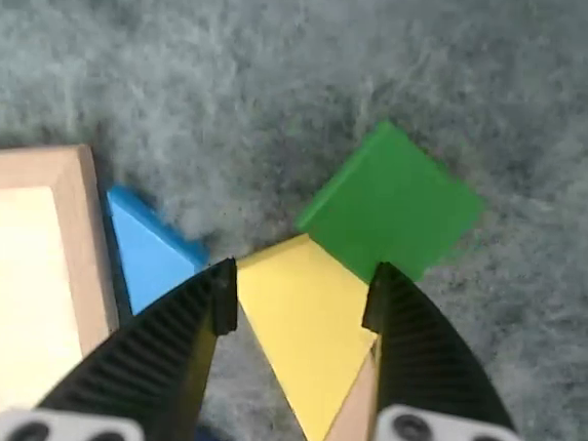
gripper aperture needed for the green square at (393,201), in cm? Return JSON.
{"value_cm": 3.7}
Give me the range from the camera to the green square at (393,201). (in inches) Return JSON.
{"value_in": 4.9}
